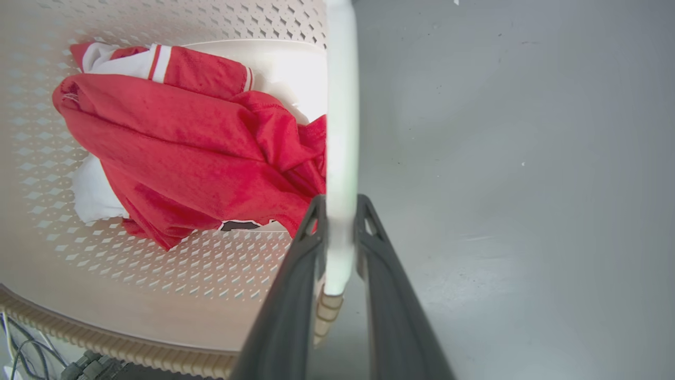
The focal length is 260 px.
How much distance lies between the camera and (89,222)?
0.234 metres

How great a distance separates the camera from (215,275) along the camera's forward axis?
220 millimetres

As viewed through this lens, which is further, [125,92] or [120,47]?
[120,47]

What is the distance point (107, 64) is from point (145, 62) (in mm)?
39

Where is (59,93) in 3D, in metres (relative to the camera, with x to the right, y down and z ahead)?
(-0.217, -0.072, 0.196)

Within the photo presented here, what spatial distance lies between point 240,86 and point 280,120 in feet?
0.171

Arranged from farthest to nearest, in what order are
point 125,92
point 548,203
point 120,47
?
point 548,203
point 120,47
point 125,92

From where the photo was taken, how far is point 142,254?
230 mm

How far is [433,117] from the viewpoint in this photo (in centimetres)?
31.9

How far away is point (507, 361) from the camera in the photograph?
0.344 metres

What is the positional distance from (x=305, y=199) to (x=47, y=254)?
20.9cm

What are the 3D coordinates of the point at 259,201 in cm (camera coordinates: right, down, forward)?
(-6.3, 1.3, 21.7)

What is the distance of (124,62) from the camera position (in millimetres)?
213

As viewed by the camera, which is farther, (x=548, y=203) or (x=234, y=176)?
(x=548, y=203)

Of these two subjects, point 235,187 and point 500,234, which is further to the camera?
point 500,234

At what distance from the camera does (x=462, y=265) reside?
0.340 metres

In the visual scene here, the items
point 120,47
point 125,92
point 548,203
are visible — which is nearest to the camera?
point 125,92

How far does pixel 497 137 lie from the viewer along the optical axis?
30.6cm

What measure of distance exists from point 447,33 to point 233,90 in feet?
0.812

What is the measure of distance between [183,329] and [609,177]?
0.440 metres

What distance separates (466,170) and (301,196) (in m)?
0.216

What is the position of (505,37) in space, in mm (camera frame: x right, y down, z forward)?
(191, -166, 285)

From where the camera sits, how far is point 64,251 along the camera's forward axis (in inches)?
8.10
